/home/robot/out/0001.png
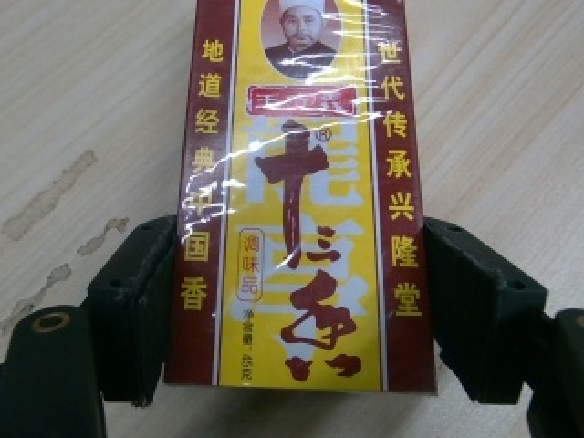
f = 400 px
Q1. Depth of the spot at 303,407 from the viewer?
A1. 11.2cm, roughly.

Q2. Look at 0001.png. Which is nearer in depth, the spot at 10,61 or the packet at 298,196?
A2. The packet at 298,196, it seems.

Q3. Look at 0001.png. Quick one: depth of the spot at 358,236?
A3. I'd say 8.6cm.

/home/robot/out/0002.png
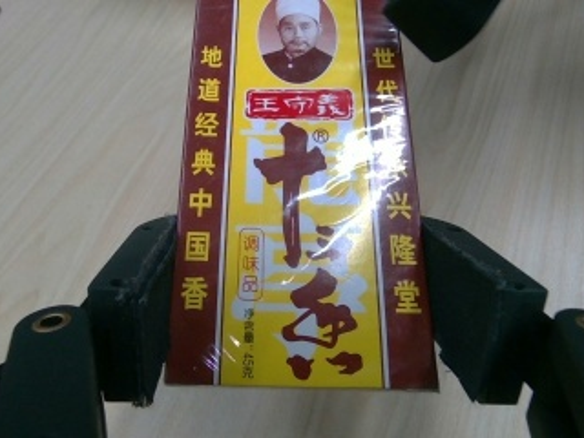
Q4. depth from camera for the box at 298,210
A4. It's about 8.9cm away.

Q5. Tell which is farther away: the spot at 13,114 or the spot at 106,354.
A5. The spot at 13,114 is the farther one.

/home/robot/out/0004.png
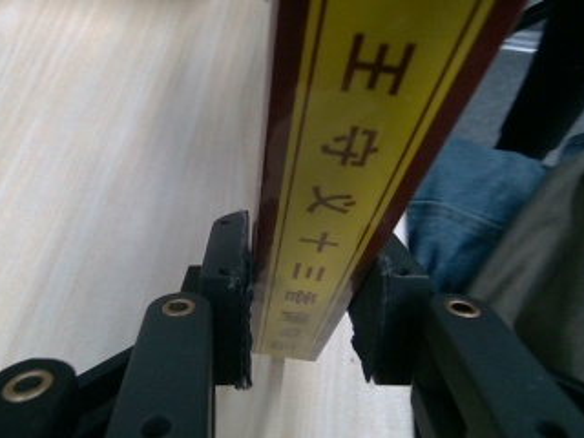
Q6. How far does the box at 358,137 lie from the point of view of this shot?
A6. The camera is 5.6cm from the box at 358,137.

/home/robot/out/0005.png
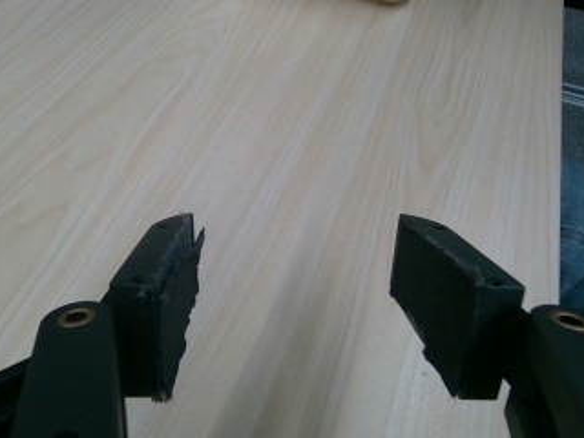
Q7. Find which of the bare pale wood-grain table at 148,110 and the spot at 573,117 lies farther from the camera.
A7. The spot at 573,117 lies farther out.

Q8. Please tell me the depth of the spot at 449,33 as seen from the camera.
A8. Close to 29.3cm.

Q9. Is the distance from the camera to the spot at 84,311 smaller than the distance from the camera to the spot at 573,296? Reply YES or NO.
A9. YES.

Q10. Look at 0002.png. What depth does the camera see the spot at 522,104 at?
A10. Roughly 20.7cm.

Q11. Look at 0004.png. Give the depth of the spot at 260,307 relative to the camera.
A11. It's 9.3cm away.

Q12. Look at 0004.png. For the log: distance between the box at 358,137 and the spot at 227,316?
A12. About 4.2cm apart.

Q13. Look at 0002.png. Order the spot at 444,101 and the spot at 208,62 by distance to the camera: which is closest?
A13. Closer: the spot at 208,62

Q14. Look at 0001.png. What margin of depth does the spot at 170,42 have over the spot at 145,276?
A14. The spot at 170,42 sits 7.7cm further back.

